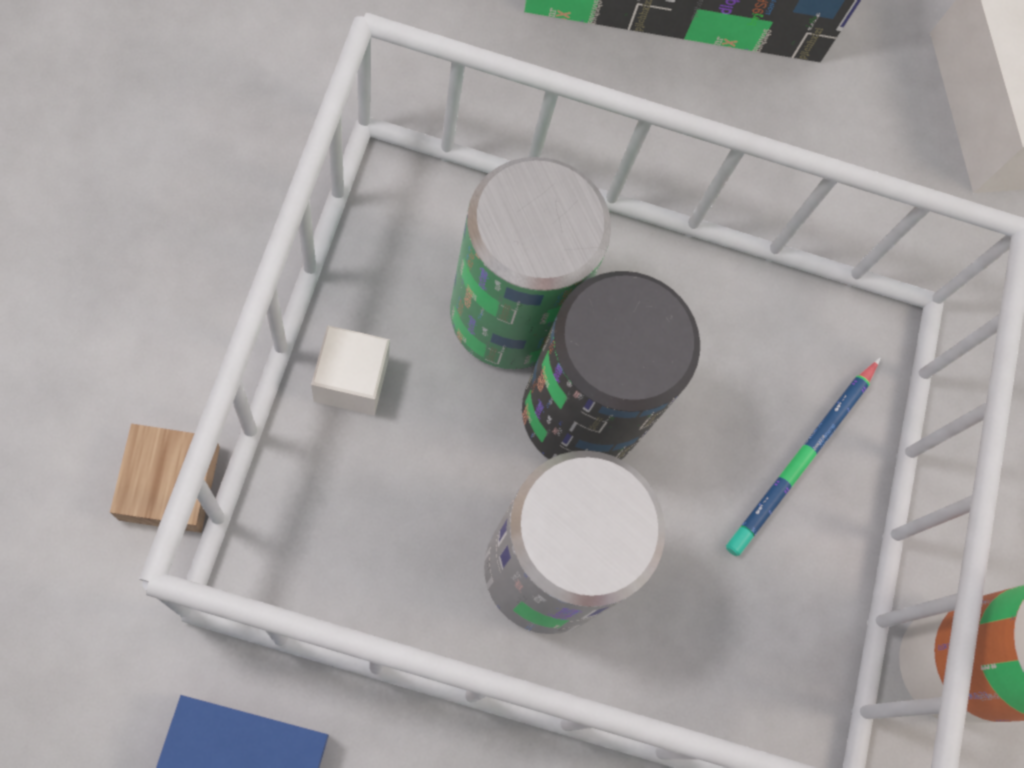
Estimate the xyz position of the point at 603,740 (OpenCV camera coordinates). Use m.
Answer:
(0.044, 0.173, 0.573)

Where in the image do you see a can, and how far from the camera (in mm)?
(610, 365), 513 mm

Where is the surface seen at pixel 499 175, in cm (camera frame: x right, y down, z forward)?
(-0.6, -9.5, 53.4)

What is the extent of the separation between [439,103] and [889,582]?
363 millimetres

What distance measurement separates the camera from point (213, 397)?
0.50m

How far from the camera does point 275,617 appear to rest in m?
0.48

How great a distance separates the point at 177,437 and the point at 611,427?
0.22 meters

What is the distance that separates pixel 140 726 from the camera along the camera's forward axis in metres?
0.56

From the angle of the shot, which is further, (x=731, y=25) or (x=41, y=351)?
(x=731, y=25)

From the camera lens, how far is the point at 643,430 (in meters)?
0.56

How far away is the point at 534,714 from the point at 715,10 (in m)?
0.41

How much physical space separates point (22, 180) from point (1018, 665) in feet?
1.80

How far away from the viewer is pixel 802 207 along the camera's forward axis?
61.4 cm

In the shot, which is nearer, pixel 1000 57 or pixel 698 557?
pixel 698 557

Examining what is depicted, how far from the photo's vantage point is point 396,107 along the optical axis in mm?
676

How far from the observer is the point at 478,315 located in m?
0.58

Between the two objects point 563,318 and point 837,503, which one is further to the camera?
point 837,503

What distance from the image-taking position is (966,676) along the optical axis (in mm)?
503
